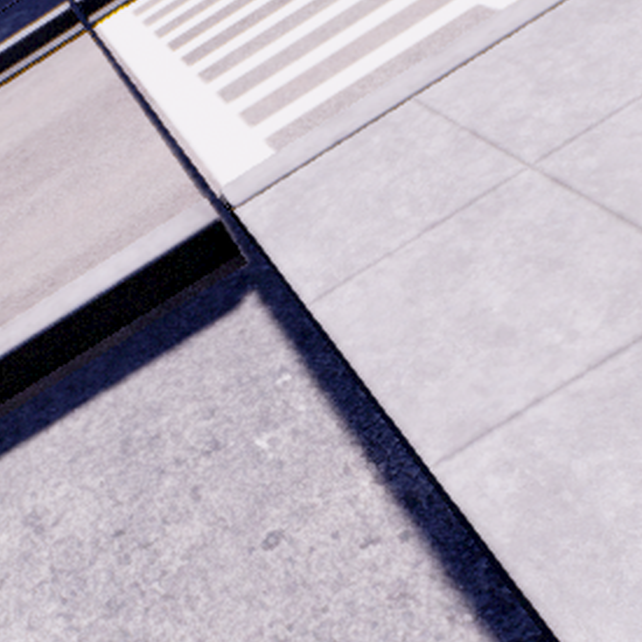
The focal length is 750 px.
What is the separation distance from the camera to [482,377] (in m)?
2.85

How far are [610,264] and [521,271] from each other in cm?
35

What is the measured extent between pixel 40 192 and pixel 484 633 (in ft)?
19.4

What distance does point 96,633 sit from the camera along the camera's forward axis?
321 cm

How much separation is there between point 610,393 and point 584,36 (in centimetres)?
261

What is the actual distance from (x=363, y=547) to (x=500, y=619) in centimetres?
66

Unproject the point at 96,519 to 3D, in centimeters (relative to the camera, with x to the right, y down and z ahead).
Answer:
(-119, 106, 380)

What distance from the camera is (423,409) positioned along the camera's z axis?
2.84 m

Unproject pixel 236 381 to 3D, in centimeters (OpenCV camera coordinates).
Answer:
(-48, 36, 419)

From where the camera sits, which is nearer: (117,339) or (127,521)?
(127,521)

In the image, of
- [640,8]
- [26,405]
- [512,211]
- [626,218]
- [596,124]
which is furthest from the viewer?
[26,405]

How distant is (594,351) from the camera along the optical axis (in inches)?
107

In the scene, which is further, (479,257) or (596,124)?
(596,124)

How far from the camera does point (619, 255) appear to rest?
3.04 meters

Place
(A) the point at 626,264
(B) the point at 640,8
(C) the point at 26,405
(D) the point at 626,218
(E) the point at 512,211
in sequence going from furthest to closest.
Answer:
(C) the point at 26,405, (B) the point at 640,8, (E) the point at 512,211, (D) the point at 626,218, (A) the point at 626,264

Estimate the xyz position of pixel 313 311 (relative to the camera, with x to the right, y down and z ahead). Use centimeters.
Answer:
(-4, -2, 357)

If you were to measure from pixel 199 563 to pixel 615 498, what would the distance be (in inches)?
74.2

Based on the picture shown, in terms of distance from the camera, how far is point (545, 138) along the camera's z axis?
151 inches

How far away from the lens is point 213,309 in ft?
15.8

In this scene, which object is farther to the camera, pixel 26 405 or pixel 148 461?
pixel 26 405

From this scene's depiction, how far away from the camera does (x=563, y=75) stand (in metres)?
4.21

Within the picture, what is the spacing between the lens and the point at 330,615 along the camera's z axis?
284cm

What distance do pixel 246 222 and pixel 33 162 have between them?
4.20 meters
